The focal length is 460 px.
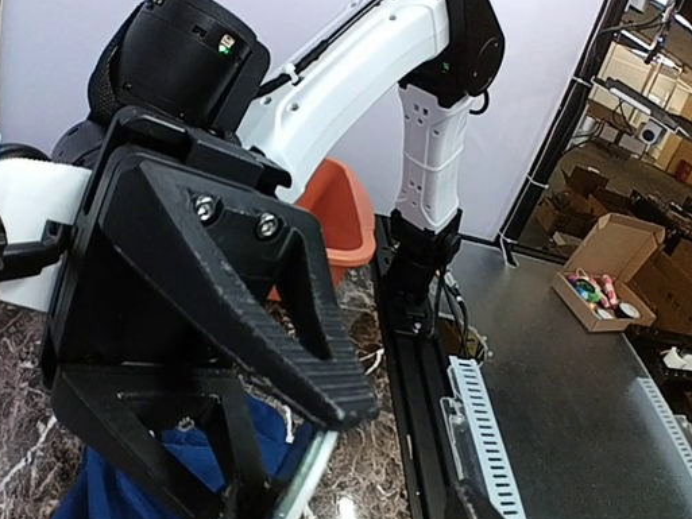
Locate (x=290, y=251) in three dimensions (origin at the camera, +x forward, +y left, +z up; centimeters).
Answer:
(13.6, 1.6, 0.2)

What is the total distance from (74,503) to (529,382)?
0.536m

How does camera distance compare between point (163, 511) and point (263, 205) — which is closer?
point (263, 205)

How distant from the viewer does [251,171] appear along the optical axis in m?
0.139

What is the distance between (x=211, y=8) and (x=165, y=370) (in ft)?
0.474

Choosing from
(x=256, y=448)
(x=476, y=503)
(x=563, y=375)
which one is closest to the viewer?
(x=476, y=503)

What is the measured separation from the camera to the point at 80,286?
11.5 centimetres

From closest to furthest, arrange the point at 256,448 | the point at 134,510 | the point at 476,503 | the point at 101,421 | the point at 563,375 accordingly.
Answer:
the point at 476,503 < the point at 101,421 < the point at 256,448 < the point at 134,510 < the point at 563,375

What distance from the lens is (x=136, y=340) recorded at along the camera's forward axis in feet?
0.444

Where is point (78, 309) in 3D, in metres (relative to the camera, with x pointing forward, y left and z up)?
(0.117, 0.077, -0.014)

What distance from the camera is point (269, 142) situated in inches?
9.81

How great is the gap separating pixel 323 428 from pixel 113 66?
17.3cm

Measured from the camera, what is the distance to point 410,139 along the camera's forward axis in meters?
0.446

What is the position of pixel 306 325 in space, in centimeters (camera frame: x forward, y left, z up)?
(11.3, 1.0, -1.6)

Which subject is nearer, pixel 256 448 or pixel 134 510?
pixel 256 448

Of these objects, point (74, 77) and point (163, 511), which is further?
point (74, 77)

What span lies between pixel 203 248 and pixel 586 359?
2.310ft

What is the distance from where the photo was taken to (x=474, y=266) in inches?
30.71

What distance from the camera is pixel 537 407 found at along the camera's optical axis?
1.744 feet

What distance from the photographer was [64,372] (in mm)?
116

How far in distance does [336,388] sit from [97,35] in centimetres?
76.6

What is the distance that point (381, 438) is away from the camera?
1.434 feet

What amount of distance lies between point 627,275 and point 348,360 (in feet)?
3.150
